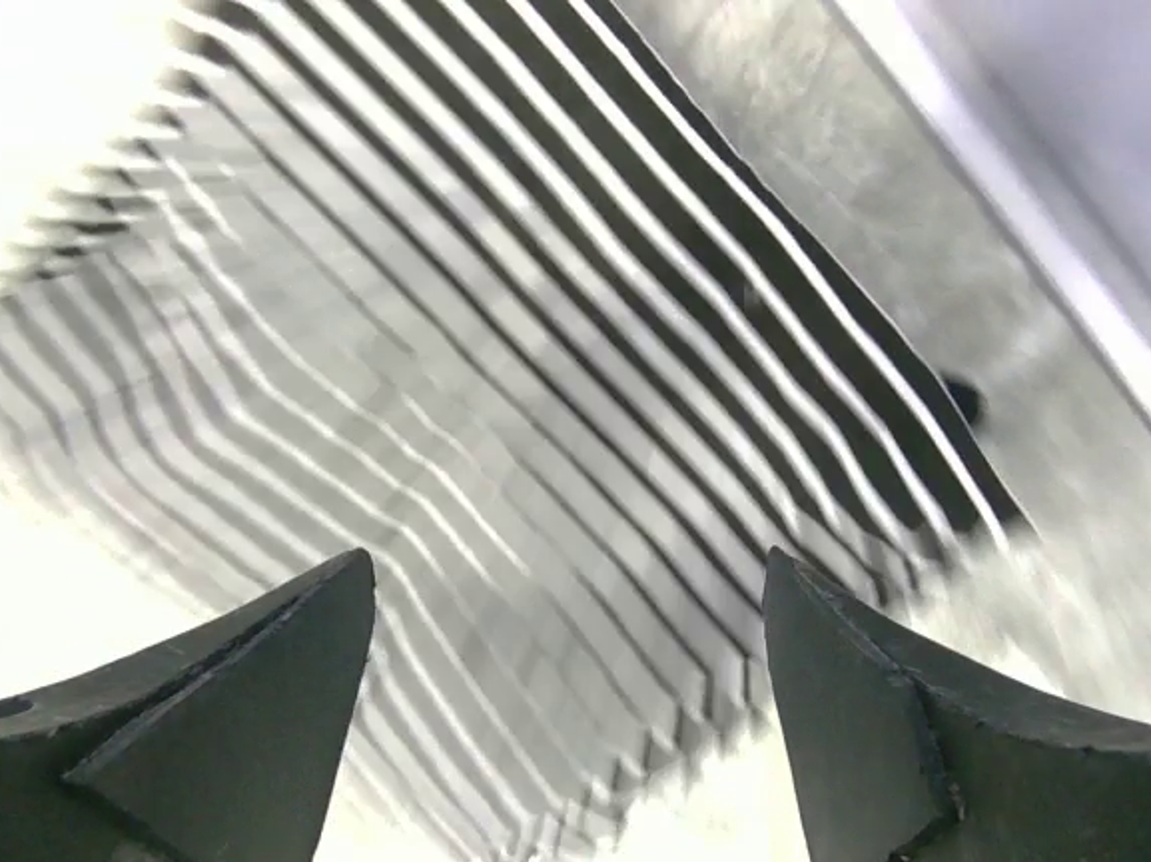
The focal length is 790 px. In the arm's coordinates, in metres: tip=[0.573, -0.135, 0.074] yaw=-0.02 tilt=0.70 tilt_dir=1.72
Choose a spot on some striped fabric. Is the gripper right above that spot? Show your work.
Striped fabric: pixel (423, 288)
Spot straight below the gripper: (604, 507)
Gap right in the picture ≈ -0.045 m
Gap up in the picture ≈ 0.055 m
Picture right, in the arm's axes = (cos(yaw), sin(yaw)) = (cos(-0.02), sin(-0.02)) = (1.000, -0.020)
Picture up, in the arm's axes = (-sin(yaw), cos(yaw)) = (0.020, 1.000)
Move = gap right × picture right + gap up × picture up = -0.045 × (1.000, -0.020) + 0.055 × (0.020, 1.000) = (-0.044, 0.056) m
Target = tip + move = (0.573, -0.135) + (-0.044, 0.056) = (0.529, -0.079) m
Length of the move = √((-0.044)² + 0.056²) = 0.071 m
Lined up (within 0.02 m)? 0.071 ≥ 0.02, so no
